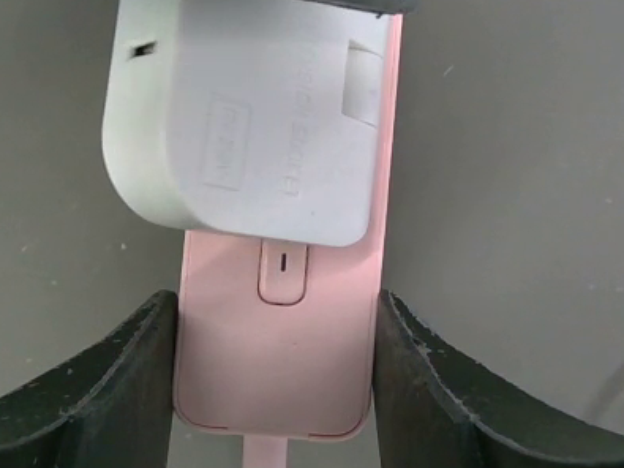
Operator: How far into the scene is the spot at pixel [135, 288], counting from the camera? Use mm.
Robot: 172 mm.
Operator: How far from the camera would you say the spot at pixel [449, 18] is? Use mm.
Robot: 187 mm.
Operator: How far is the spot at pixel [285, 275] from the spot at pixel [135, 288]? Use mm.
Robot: 58 mm.
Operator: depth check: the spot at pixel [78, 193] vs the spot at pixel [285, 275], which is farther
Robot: The spot at pixel [78, 193].
